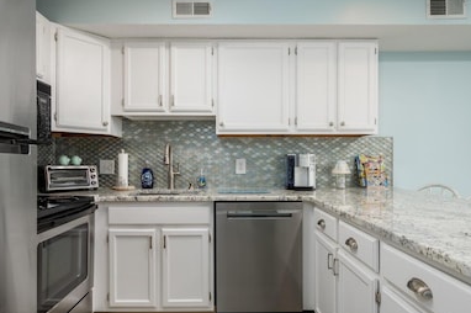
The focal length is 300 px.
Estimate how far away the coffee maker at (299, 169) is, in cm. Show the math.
Opposite edges: (301, 153), (301, 189)
Actual size ≈ 30.8 cm
Size in the image = 189 - 153 = 36 px
Depth = focal length × actual size / size in the image = 300 × 30.8 / 36 = 256.7 cm
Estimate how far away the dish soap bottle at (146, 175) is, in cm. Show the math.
Opposite edges: (147, 165), (147, 189)
Actual size ≈ 22.1 cm
Size in the image = 189 - 165 = 24 px
Depth = focal length × actual size / size in the image = 300 × 22.1 / 24 = 276.2 cm
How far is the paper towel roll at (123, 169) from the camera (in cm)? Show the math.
Opposite edges: (123, 149), (122, 189)
Actual size ≈ 35.7 cm
Size in the image = √((123 - 122)² + (189 - 149)²) = 40 px
Depth = focal length × actual size / size in the image = 300 × 35.7 / 40 = 267.8 cm
